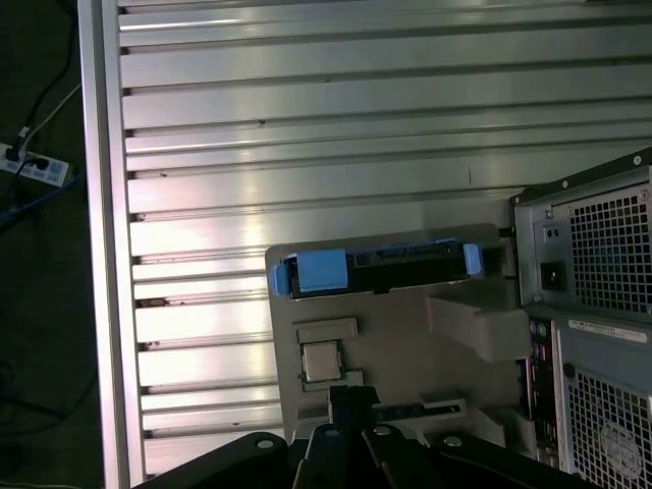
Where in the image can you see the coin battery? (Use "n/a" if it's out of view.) n/a
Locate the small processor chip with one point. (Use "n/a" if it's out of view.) column 323, row 359
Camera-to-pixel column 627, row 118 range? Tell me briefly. Depth: 0.392 m.
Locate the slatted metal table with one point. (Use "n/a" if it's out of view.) column 307, row 122
